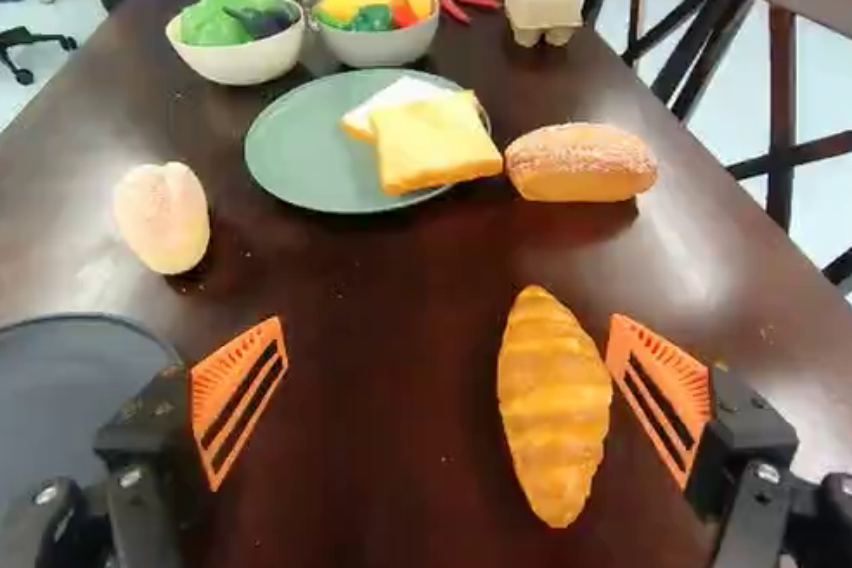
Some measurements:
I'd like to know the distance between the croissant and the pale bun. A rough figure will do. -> 31 cm
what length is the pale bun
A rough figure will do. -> 9 cm
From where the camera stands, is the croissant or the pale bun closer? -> the croissant
